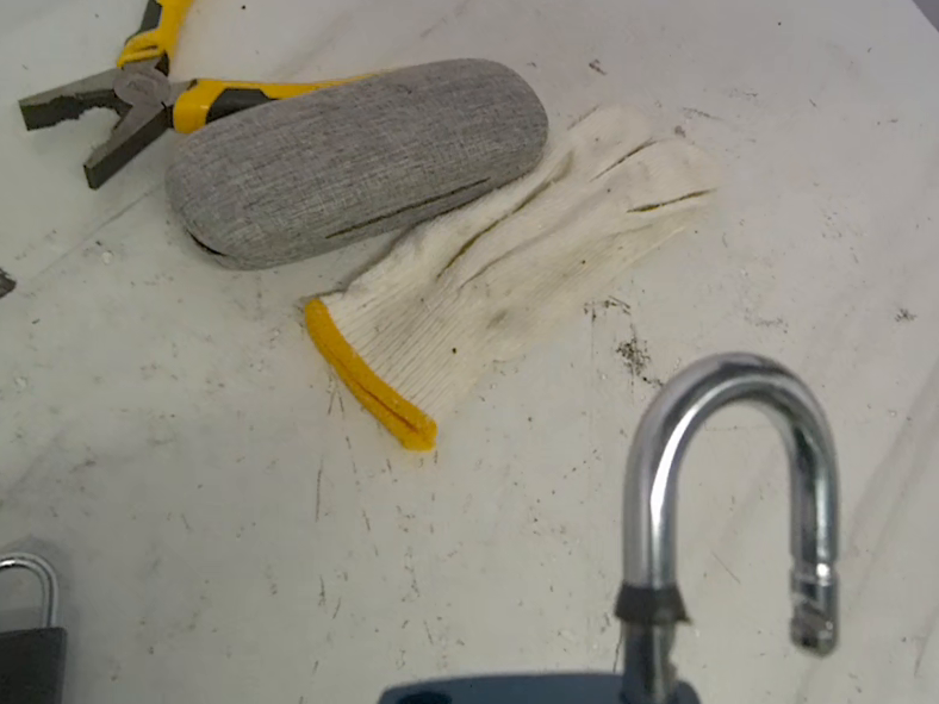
To get to the grey pouch in this view, which way must the white glove slide, left or right?
A) right
B) left
-> B
Quick check: is the grey pouch narrow enough for fingers that open to 10 cm?
A) No
B) Yes
-> B
